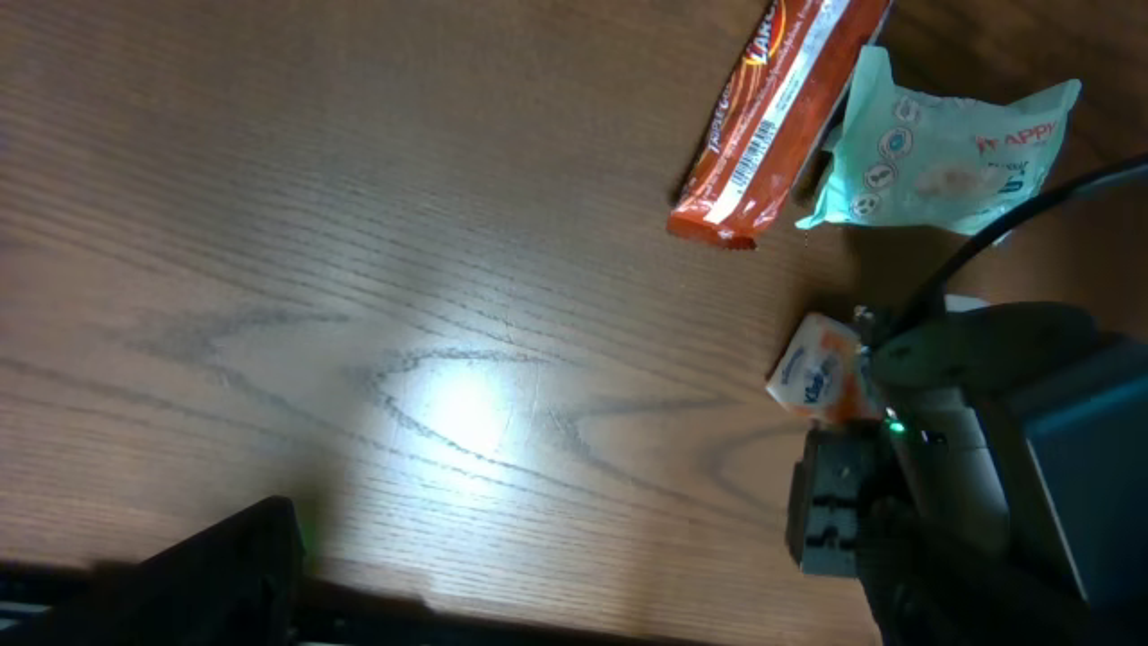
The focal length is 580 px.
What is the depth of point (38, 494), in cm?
32.3
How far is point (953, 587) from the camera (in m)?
0.071
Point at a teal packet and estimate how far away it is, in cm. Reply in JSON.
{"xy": [942, 160], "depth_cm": 26.3}
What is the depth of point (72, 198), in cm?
26.6
